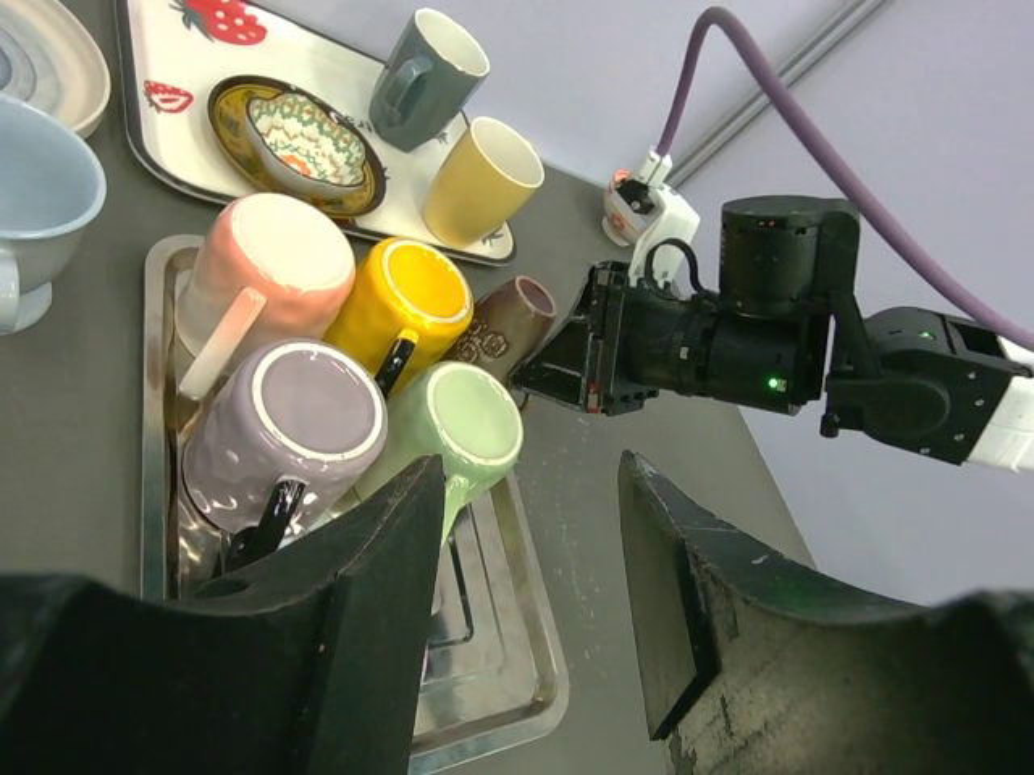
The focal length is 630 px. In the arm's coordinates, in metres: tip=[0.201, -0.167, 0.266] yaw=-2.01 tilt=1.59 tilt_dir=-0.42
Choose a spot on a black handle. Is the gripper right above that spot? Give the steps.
Black handle: pixel (256, 541)
Spot straight below the gripper: (207, 702)
Error right in the picture ~ -0.013 m, after correcting for the viewing angle (in raw pixels, the point is right of the landing spot)
Error up in the picture ~ 0.059 m
Picture right, in the arm's axes = (cos(yaw), sin(yaw)) = (cos(-2.01), sin(-2.01)) = (-0.425, -0.905)
Picture up, in the arm's axes = (-sin(yaw), cos(yaw)) = (0.905, -0.425)
Move = error right * picture right + error up * picture up = -0.013 * (-0.425, -0.905) + 0.059 * (0.905, -0.425) = (0.059, -0.013) m
Goal = tip + move = (0.201, -0.167) + (0.059, -0.013) = (0.260, -0.180) m
Distance to move = sqrt(0.059**2 + (-0.013)**2) = 0.060 m
Lined up (within 0.02 m)? 0.060 >= 0.02, so no
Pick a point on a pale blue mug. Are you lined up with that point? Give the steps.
Pale blue mug: pixel (52, 176)
Spot straight below the gripper: (207, 702)
Error right in the picture ~ -0.164 m
Error up in the picture ~ 0.190 m
Picture right, in the arm's axes = (cos(yaw), sin(yaw)) = (cos(-2.01), sin(-2.01)) = (-0.425, -0.905)
Picture up, in the arm's axes = (-sin(yaw), cos(yaw)) = (0.905, -0.425)
Move = error right * picture right + error up * picture up = -0.164 * (-0.425, -0.905) + 0.190 * (0.905, -0.425) = (0.242, 0.068) m
Goal = tip + move = (0.201, -0.167) + (0.242, 0.068) = (0.443, -0.099) m
Distance to move = sqrt(0.242**2 + 0.068**2) = 0.251 m
Lined up (within 0.02 m)? 0.251 >= 0.02, so no
